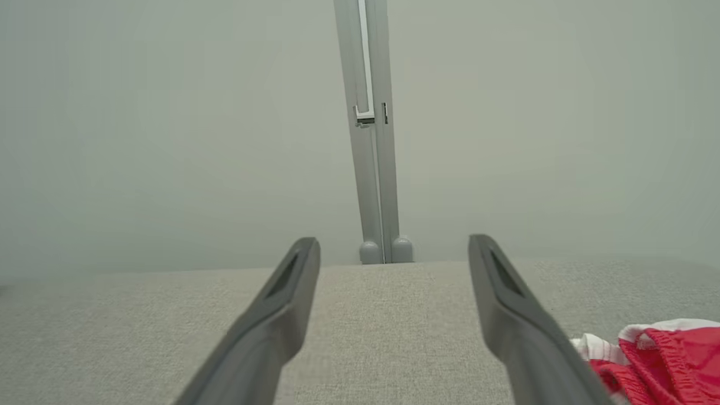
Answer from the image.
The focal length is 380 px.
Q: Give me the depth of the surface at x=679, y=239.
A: 68.2 cm
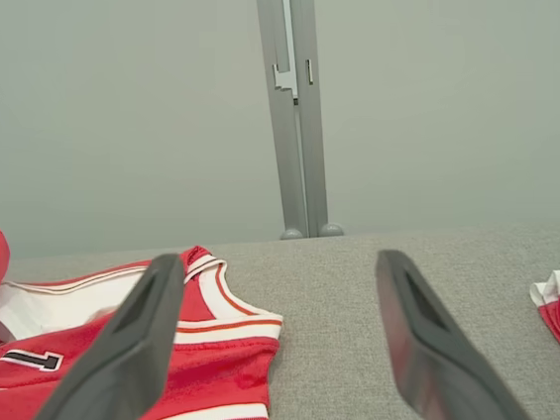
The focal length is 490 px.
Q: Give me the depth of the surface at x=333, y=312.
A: 35.9 cm
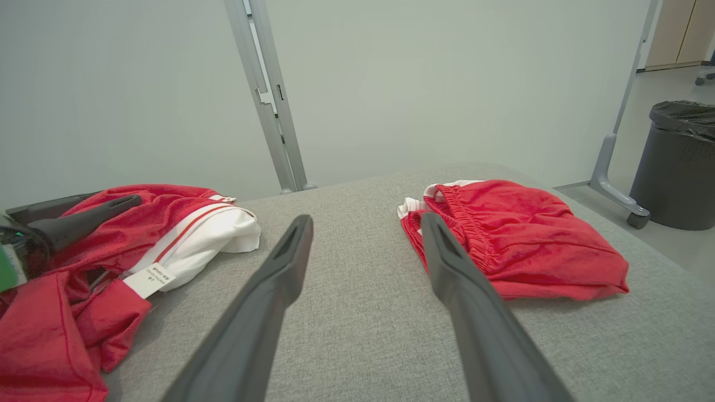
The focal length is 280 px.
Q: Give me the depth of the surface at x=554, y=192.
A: 38.6 cm
